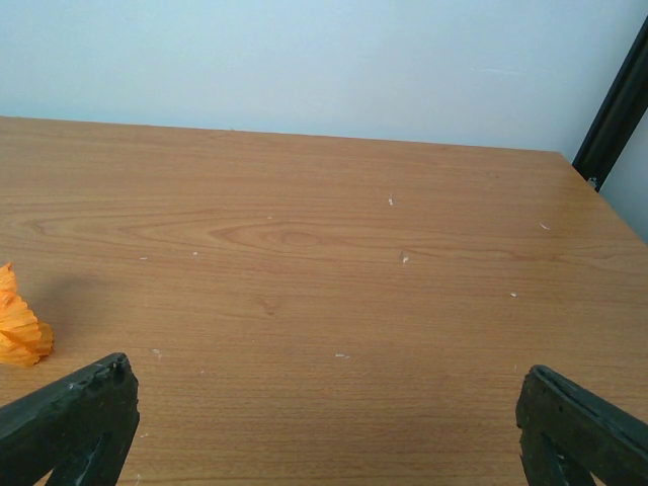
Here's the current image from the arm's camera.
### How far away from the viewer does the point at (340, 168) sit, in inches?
15.5 in

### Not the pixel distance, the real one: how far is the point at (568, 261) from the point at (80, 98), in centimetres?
51.8 cm

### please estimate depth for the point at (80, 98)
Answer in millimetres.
445 mm

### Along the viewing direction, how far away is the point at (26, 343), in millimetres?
189 mm

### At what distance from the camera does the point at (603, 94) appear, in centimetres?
42.1 cm

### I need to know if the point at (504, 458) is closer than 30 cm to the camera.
yes

